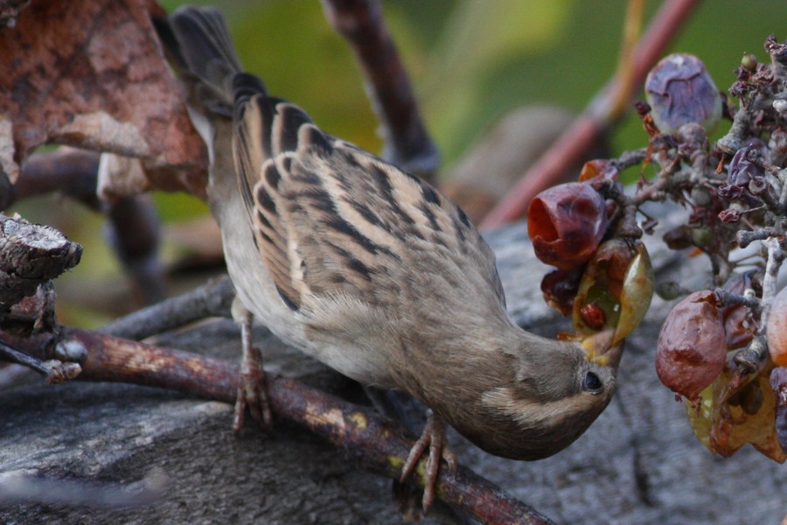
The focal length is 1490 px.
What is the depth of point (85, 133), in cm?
32.8
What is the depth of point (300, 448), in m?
0.30
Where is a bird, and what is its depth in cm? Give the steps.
Position in the image: (369, 269)
Edges: (156, 24), (558, 451)
Apparent size = sqrt((558 - 156)^2 + (451 - 24)^2) = 586 px
Actual size ≈ 13.0 cm
Distance = focal length * actual size / apparent size = 1490 * 13.0 / 586 = 33.1 cm
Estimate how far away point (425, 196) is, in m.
0.35
